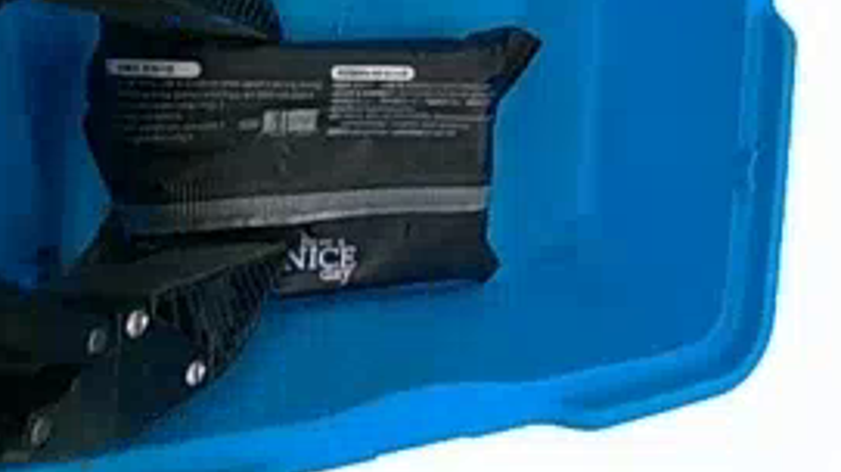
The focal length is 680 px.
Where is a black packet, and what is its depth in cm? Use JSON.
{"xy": [308, 147], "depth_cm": 18.3}
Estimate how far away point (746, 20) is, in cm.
21.7
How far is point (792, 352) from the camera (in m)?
0.342
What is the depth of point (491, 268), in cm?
22.0
